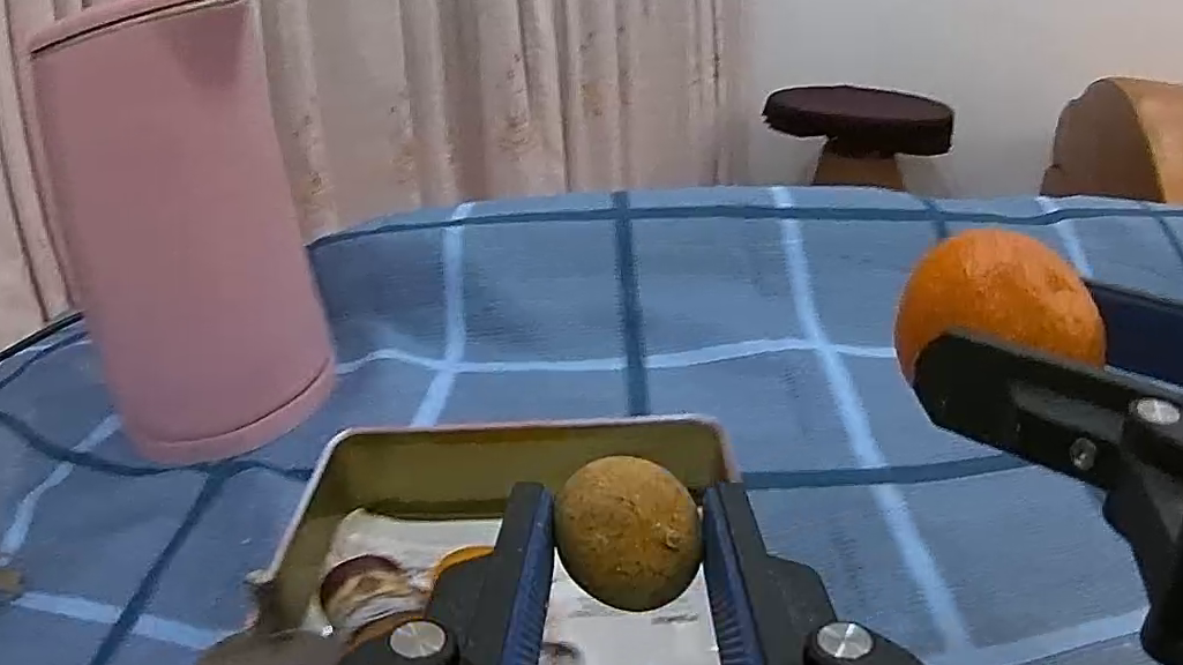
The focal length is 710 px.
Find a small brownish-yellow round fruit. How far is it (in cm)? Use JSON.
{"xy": [629, 535], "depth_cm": 11.0}
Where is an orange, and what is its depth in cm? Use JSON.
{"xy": [1002, 284], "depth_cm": 11.8}
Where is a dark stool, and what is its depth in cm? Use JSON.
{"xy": [867, 128], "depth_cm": 194.5}
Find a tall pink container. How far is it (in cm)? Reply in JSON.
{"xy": [155, 122], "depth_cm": 25.0}
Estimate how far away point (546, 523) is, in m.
0.11
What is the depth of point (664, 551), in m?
0.11
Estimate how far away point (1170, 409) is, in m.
0.08
